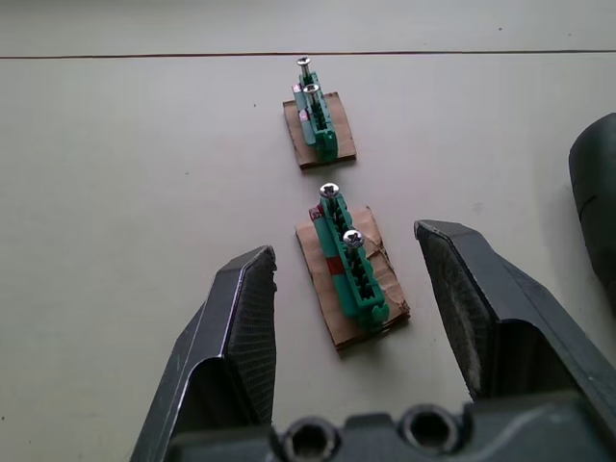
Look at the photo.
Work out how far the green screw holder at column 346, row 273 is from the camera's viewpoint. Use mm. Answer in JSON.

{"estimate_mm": 121}

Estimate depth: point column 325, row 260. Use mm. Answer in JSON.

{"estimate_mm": 139}

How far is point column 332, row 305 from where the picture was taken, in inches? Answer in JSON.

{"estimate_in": 5.1}

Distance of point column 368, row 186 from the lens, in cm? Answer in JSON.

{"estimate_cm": 16.0}

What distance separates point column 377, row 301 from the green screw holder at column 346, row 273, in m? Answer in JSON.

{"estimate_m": 0.013}

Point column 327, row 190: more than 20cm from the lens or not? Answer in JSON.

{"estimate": false}

